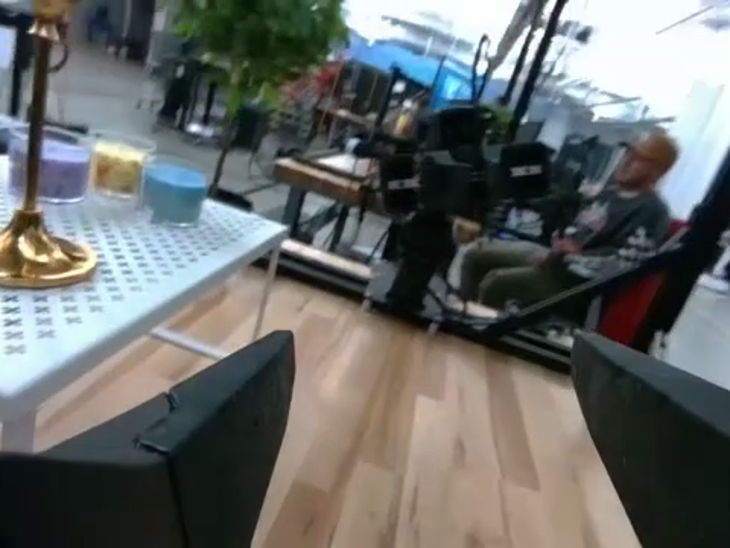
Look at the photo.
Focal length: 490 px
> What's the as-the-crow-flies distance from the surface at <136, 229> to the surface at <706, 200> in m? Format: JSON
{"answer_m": 0.76}
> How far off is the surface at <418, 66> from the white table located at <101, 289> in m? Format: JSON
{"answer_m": 3.27}
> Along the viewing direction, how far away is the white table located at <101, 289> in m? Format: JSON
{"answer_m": 0.29}
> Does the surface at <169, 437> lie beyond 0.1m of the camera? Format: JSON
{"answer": false}
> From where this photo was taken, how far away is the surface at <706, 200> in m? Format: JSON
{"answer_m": 0.70}
